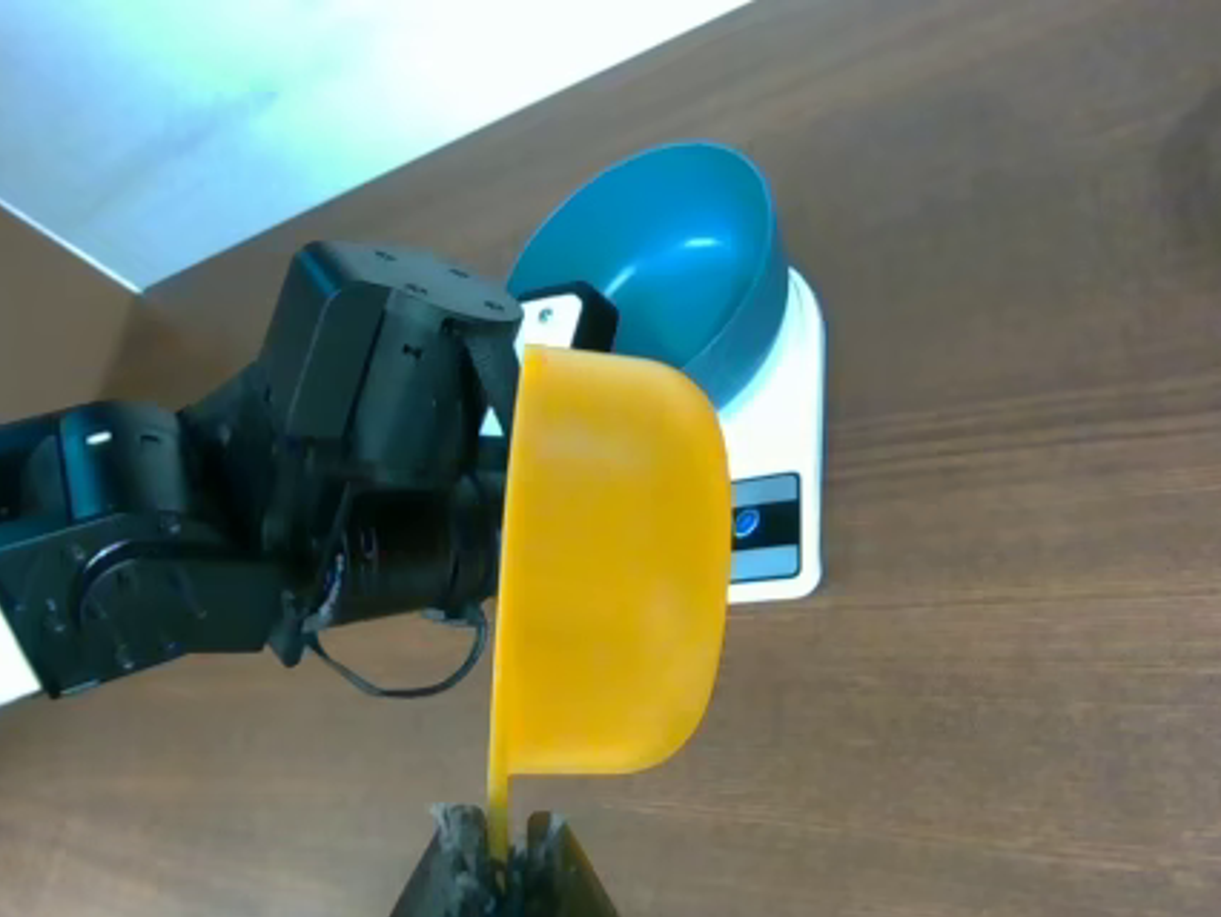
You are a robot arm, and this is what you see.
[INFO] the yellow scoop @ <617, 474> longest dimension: 4.9 cm
